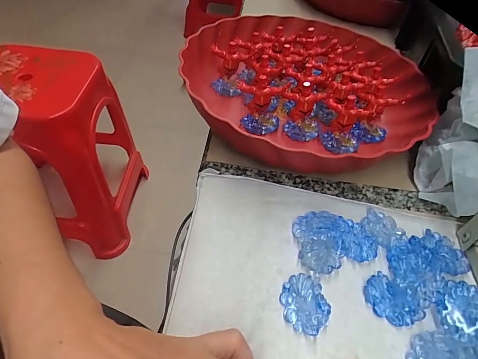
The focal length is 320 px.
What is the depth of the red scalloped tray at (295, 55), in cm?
33.0
